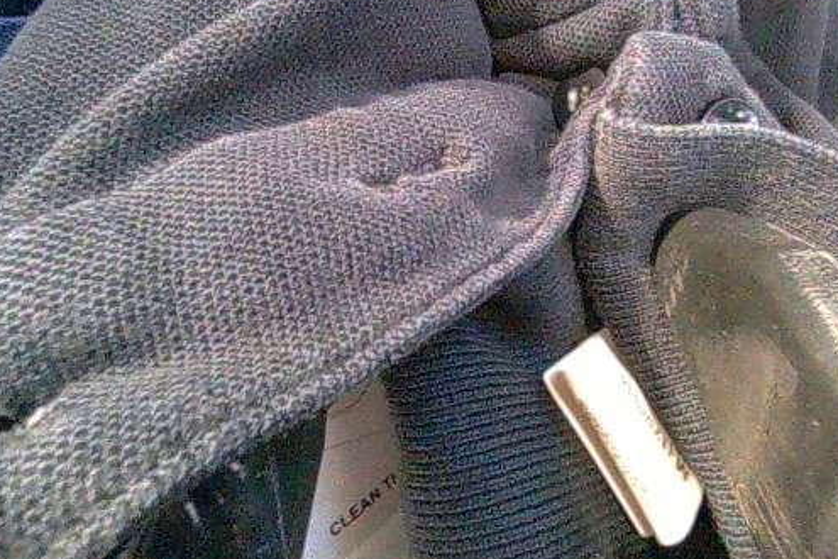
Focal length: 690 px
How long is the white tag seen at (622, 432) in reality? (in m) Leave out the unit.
0.026

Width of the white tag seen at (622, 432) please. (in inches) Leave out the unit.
0.4

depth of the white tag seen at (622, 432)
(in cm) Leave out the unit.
9.0

